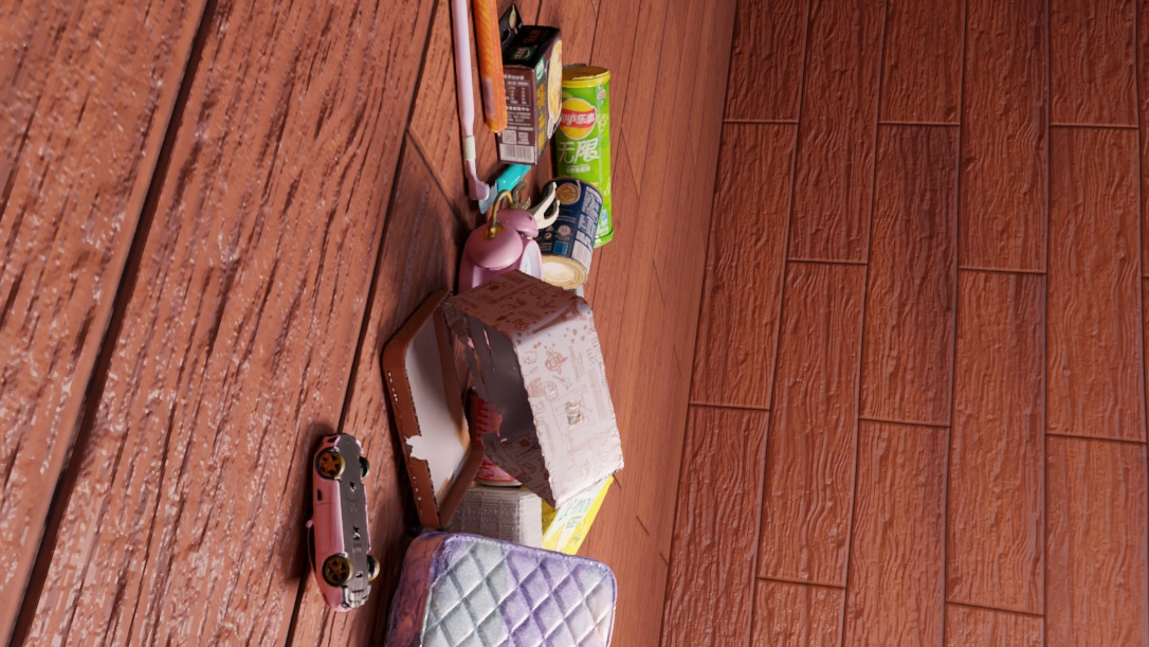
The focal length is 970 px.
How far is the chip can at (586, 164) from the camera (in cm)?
120.5
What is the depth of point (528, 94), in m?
0.97
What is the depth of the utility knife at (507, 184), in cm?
100.5
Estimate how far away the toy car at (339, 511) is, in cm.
67.1
